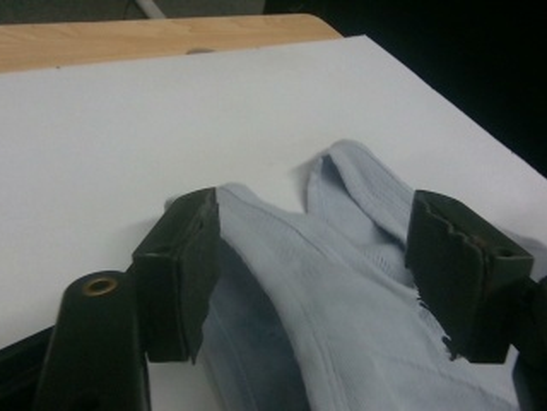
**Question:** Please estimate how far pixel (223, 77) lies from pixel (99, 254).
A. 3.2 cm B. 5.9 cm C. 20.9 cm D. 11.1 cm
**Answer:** C

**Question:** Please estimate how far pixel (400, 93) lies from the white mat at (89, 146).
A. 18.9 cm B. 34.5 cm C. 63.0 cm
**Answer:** B

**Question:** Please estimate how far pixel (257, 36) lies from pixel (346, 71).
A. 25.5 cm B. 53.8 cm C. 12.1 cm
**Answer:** C

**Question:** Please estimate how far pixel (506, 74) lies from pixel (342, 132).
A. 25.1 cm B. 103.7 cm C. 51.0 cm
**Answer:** C

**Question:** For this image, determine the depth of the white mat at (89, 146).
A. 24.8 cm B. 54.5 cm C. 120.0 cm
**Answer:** A

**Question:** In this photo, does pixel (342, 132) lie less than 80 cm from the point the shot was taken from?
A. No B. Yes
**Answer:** B

